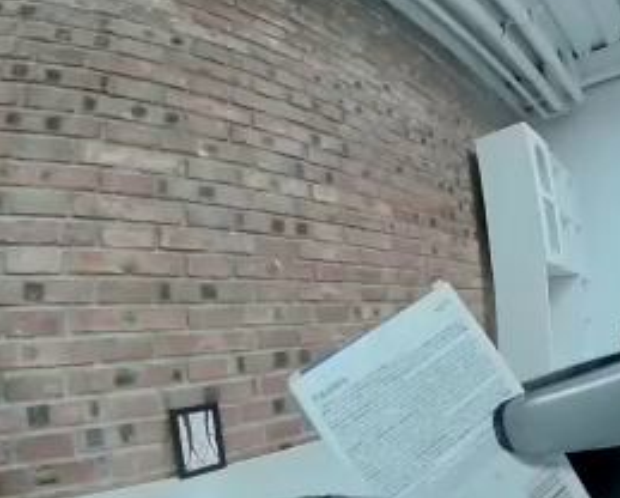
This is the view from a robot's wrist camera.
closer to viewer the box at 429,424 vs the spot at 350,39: the box at 429,424
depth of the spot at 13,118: 62.1 centimetres
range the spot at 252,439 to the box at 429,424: 77.8 centimetres
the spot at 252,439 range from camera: 78.0 centimetres
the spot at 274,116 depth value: 103.6 centimetres
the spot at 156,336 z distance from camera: 71.1 centimetres
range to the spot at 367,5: 149.7 centimetres
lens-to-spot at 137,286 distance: 71.2 centimetres
